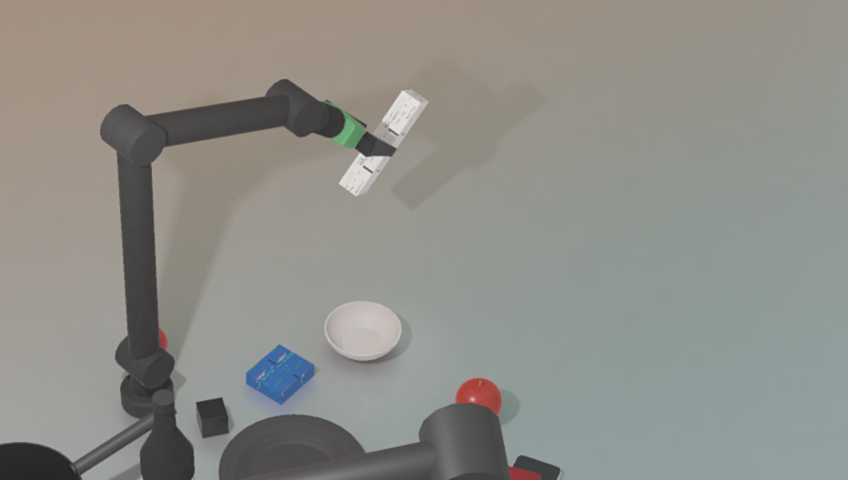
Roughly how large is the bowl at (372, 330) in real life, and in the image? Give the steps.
Physical span ≈ 12.1 cm
Endpoints: (325, 330), (400, 330)
Span in the image = 400 - 325 = 75 px
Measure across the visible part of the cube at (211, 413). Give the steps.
Physical span ≈ 5.5 cm
Endpoints: (209, 400), (215, 435)
Span in the image = sqrt((215 - 209)^2 + (435 - 400)^2) = 36 px
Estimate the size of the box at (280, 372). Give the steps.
Physical span ≈ 8.6 cm
Endpoints: (260, 391), (300, 356)
Span in the image = sqrt((300 - 260)^2 + (391 - 356)^2) = 53 px
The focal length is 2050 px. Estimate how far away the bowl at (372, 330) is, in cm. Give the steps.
Distance from the camera = focal length * physical span / span in the image = 2050 * 12.1 / 75 = 330.7 cm
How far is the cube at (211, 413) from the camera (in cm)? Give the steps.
Distance from the camera = focal length * physical span / span in the image = 2050 * 5.5 / 36 = 313.2 cm
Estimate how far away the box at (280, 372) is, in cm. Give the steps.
Distance from the camera = focal length * physical span / span in the image = 2050 * 8.6 / 53 = 332.6 cm
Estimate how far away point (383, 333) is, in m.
3.323
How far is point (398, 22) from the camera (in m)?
3.953
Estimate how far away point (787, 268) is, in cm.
349.0
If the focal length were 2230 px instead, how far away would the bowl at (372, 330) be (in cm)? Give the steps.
Distance from the camera = focal length * physical span / span in the image = 2230 * 12.1 / 75 = 359.8 cm
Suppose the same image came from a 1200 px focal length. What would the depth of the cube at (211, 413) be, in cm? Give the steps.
Distance from the camera = focal length * physical span / span in the image = 1200 * 5.5 / 36 = 183.3 cm
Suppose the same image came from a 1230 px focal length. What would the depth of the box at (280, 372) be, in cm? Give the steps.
Distance from the camera = focal length * physical span / span in the image = 1230 * 8.6 / 53 = 199.6 cm
